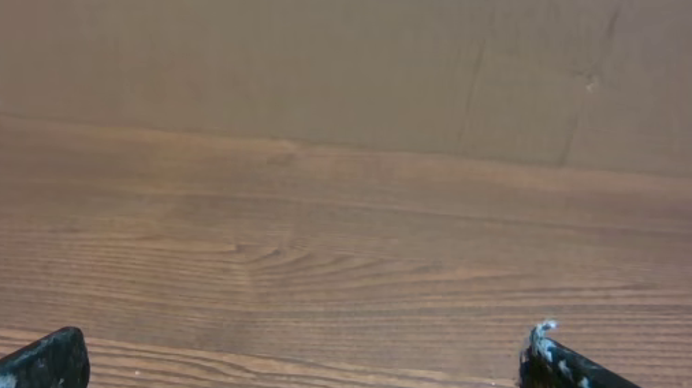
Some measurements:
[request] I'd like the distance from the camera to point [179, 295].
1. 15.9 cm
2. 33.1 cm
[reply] 2
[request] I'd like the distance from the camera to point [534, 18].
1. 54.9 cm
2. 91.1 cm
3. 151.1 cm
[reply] 1
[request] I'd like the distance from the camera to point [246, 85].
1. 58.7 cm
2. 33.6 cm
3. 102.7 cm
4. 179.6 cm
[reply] 1
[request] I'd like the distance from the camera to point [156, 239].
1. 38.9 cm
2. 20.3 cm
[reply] 1
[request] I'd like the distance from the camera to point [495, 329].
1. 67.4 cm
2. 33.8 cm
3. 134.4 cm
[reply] 2
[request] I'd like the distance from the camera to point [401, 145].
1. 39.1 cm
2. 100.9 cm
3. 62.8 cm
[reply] 3
